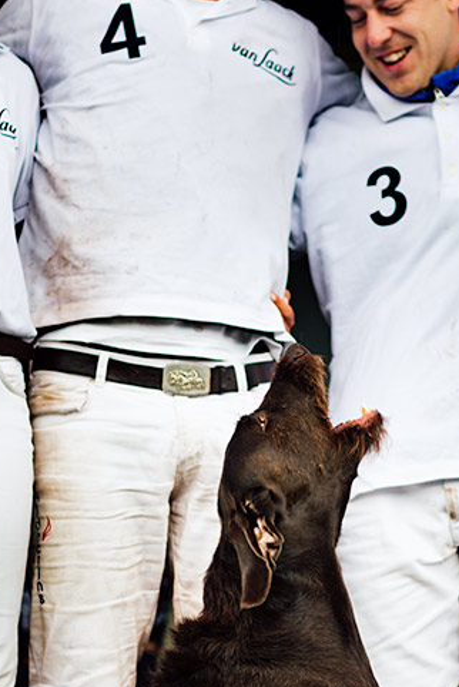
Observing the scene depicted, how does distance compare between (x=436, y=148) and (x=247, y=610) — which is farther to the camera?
(x=436, y=148)

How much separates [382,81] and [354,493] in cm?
145

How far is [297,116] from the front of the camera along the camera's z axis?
9392 millimetres

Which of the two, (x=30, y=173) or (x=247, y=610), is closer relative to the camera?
(x=247, y=610)

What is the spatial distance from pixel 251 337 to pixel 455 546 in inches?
33.8

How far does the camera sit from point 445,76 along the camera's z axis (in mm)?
9514

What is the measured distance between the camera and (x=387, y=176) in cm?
932

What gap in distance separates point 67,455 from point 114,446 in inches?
5.4

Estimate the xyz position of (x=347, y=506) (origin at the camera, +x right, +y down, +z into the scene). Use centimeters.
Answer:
(32, 45, 828)

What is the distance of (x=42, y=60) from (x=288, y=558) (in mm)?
2344

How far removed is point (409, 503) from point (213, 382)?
0.69m

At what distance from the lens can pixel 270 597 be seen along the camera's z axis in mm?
7184

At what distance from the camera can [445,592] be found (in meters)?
8.68

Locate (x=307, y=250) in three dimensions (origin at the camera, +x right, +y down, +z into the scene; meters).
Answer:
(0.25, -0.30, 9.76)

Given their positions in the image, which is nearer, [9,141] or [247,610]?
[247,610]

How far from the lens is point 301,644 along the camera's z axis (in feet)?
23.3

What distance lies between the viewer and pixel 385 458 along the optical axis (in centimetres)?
883

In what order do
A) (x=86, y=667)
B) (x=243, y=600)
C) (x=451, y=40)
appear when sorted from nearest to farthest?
(x=243, y=600), (x=86, y=667), (x=451, y=40)

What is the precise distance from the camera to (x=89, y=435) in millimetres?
8316

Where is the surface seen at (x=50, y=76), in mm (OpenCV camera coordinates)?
(-529, -791, 9008)

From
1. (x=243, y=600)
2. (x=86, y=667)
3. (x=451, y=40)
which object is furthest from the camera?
(x=451, y=40)

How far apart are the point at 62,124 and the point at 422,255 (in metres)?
1.18

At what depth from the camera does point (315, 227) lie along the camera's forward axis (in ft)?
31.2
